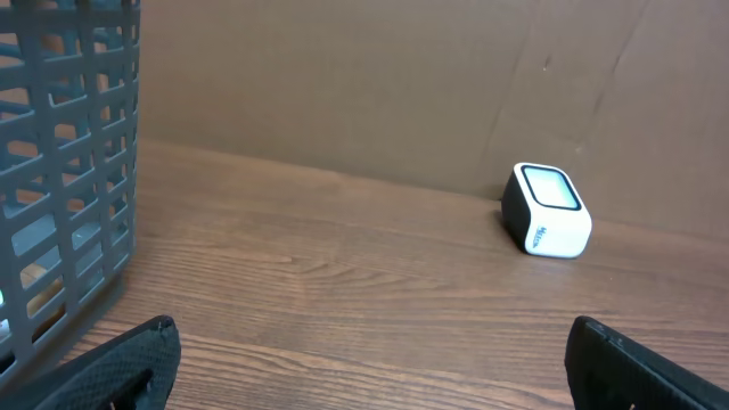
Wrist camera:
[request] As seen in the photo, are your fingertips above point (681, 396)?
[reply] yes
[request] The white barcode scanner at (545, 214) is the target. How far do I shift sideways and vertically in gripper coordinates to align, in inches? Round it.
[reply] right: 9 in, then down: 6 in
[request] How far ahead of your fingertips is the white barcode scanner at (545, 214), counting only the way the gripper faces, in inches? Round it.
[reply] 14 in
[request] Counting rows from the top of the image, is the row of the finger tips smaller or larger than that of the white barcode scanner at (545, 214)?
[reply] larger
